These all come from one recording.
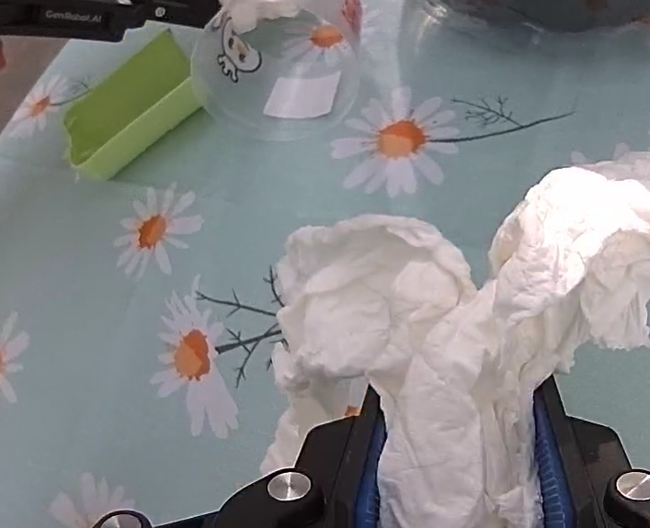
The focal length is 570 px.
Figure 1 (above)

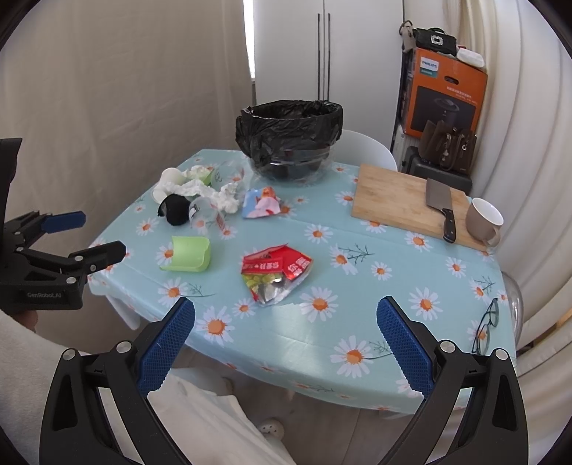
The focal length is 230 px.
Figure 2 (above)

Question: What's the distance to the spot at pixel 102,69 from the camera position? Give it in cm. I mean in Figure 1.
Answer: 38.2 cm

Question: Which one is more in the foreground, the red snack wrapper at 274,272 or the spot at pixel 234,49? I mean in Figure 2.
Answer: the red snack wrapper at 274,272

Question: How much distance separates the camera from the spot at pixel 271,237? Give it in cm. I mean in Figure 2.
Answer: 43.6 cm

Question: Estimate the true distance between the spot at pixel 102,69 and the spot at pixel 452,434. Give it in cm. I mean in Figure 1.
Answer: 38.7 cm

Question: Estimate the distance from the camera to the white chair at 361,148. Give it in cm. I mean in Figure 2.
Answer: 69.5 cm

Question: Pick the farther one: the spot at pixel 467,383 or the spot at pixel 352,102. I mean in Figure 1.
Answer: the spot at pixel 352,102

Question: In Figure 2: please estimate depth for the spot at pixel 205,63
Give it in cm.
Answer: 86.0 cm

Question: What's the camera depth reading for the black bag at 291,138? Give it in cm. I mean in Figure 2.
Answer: 44.8 cm

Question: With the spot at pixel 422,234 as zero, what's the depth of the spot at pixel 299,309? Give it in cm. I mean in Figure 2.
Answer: -10.8 cm

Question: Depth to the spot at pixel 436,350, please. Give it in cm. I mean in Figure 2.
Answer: 6.3 cm

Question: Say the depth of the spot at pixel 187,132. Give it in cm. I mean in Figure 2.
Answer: 95.0 cm

